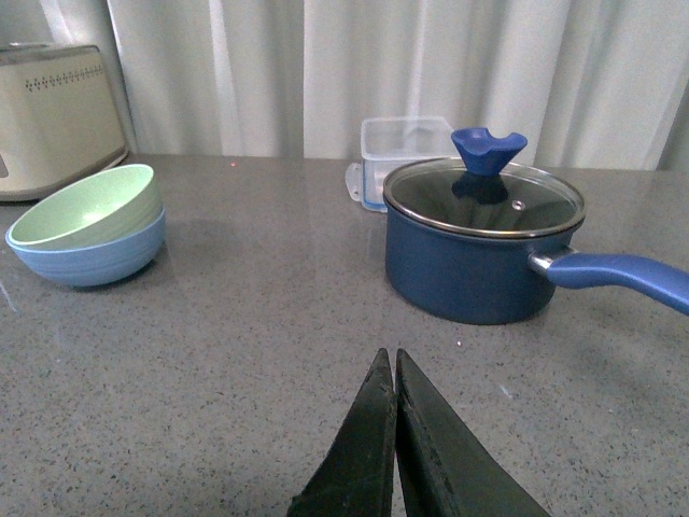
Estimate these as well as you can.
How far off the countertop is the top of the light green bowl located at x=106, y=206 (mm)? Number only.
88

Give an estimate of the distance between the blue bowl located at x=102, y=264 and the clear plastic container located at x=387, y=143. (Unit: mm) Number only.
510

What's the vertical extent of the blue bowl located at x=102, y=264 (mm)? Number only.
53

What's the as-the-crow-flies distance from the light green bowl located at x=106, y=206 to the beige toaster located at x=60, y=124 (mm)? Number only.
237

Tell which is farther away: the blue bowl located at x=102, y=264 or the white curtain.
white curtain

